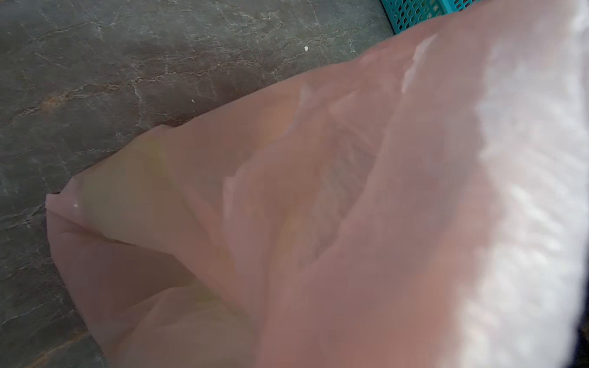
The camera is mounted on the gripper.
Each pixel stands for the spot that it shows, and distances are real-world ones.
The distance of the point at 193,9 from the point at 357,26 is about 0.241 meters.
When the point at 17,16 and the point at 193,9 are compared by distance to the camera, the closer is the point at 17,16.
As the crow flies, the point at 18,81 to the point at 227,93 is 0.164 meters.
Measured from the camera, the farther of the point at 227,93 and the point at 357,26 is the point at 357,26.
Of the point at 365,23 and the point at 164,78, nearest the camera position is the point at 164,78.
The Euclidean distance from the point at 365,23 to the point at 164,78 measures 0.320 meters.
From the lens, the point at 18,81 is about 0.250 meters away.
